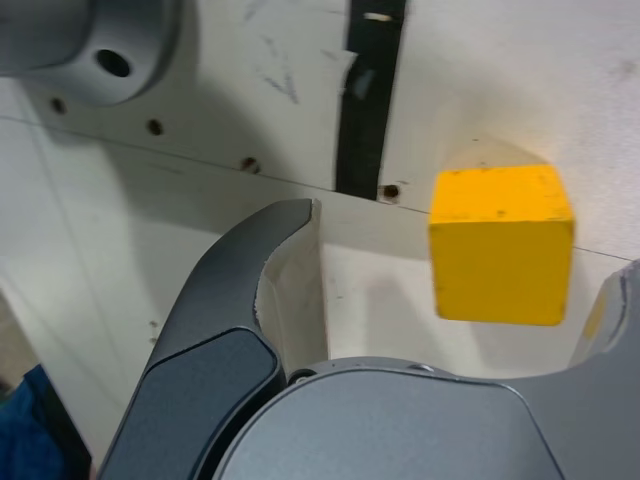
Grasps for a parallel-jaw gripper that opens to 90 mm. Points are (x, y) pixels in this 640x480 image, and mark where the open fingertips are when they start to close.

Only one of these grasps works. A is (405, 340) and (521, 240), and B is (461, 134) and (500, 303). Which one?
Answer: B

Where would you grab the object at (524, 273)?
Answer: [[408, 230], [593, 225]]

